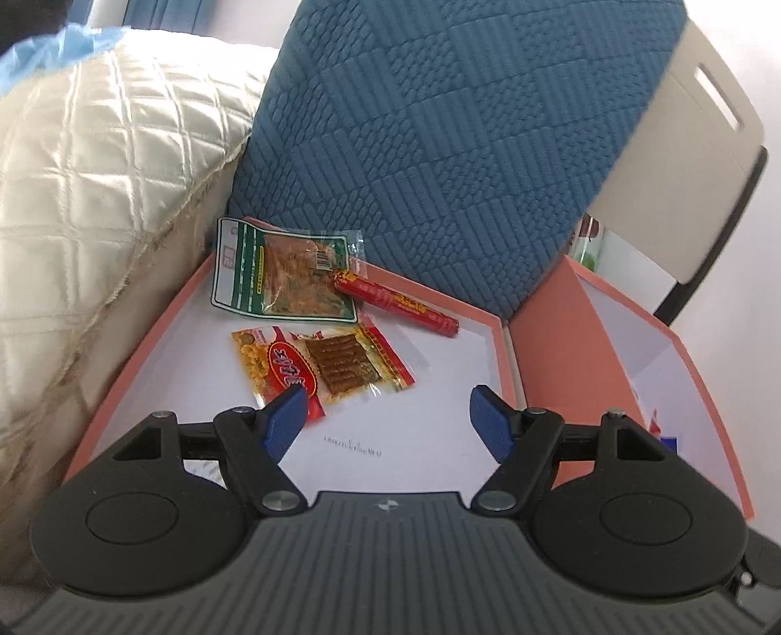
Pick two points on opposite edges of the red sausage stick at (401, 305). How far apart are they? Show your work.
True span ≈ 14.3 cm
Endpoints: (334, 276), (458, 331)
Span in pixels = √((458 − 334)² + (331 − 276)²) = 136 px
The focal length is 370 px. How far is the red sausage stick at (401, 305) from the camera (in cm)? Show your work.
Depth = focal length × true span ÷ span in pixels = 370 × 14.3 ÷ 136 = 38.9 cm
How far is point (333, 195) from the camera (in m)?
0.347
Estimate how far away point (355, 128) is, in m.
0.299
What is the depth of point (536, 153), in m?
0.307
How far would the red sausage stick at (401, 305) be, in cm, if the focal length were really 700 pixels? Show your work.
Depth = focal length × true span ÷ span in pixels = 700 × 14.3 ÷ 136 = 73.6 cm
